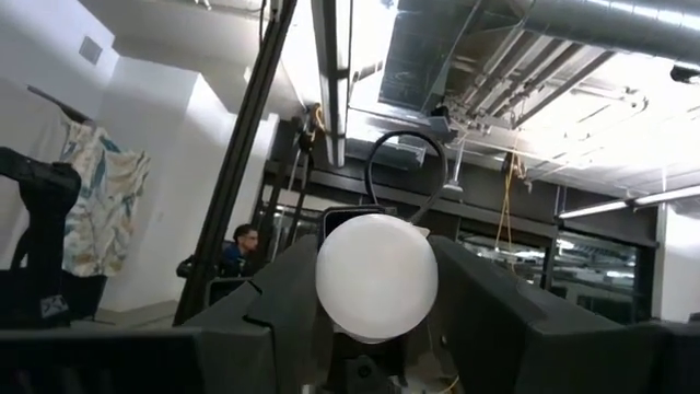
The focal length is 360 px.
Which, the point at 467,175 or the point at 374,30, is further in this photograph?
the point at 467,175

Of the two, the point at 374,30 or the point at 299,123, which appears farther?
the point at 299,123

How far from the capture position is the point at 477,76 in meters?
2.906

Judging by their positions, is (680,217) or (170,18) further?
(680,217)

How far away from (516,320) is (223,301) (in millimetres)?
54

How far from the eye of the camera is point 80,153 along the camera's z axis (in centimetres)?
347.6

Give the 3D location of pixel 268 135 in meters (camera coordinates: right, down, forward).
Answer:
(-1.034, -0.772, 4.621)

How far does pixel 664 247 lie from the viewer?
4.547m

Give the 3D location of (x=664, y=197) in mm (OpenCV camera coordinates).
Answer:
(3440, 34, 3811)

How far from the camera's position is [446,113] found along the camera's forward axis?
11.374 ft

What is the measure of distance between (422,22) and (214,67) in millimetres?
2569

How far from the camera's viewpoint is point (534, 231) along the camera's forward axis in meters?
4.898

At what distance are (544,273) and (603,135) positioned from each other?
2213 mm

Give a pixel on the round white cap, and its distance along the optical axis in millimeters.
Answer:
(376, 277), 101 millimeters

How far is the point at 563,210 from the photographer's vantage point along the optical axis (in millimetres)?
4849

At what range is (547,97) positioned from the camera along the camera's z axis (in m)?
3.062

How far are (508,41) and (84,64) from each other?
13.203 feet

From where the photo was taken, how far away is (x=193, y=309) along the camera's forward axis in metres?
0.639
